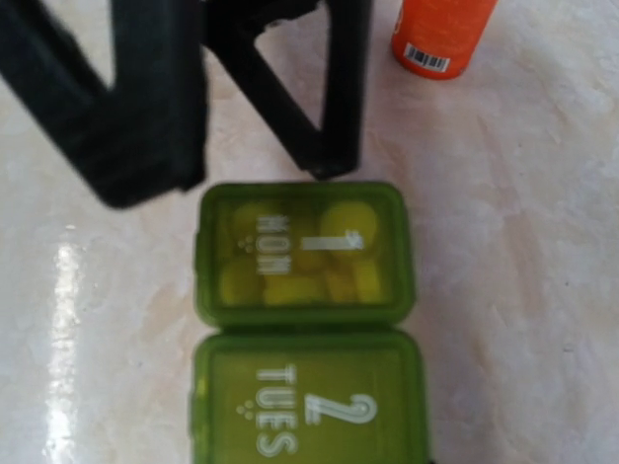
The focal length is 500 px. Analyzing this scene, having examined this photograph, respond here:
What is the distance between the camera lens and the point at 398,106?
29.1cm

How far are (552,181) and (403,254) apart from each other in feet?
0.741

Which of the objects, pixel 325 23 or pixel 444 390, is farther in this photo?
pixel 325 23

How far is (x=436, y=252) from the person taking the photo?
24.6 centimetres

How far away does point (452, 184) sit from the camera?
26.7 cm

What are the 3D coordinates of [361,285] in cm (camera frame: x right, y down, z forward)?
(0.9, 1.0, 9.0)

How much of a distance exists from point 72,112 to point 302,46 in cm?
26.6

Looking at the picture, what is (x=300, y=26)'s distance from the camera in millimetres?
317

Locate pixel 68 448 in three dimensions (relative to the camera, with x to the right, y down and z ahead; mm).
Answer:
(-97, 87, 182)

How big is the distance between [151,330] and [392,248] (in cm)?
14.9

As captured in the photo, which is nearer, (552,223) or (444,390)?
(444,390)

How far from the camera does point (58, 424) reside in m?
0.186

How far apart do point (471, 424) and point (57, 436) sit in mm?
175

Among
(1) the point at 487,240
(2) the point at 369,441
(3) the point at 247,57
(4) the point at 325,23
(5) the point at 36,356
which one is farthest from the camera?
(4) the point at 325,23

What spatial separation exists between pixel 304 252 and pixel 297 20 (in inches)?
10.65

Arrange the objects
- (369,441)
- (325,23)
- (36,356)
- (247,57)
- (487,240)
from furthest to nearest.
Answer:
(325,23) → (487,240) → (36,356) → (247,57) → (369,441)

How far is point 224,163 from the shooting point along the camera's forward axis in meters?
0.257

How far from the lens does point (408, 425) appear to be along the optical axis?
0.266ft

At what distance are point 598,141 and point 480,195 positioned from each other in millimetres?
110

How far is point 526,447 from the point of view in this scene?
20.3 cm

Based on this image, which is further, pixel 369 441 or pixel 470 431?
pixel 470 431

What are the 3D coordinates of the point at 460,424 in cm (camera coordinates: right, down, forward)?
(6.6, 8.3, 20.6)

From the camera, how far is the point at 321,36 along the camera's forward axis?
1.032 ft
